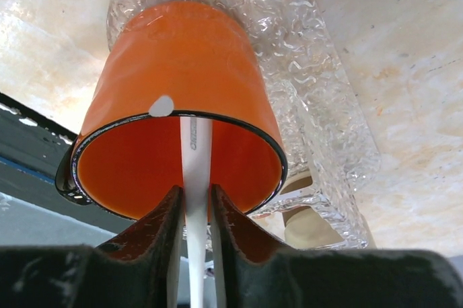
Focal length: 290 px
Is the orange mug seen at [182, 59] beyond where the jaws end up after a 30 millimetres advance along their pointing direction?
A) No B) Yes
A
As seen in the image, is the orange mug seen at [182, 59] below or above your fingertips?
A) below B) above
B
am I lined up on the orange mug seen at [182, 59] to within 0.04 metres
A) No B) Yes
A
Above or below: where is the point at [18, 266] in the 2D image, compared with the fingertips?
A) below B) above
A
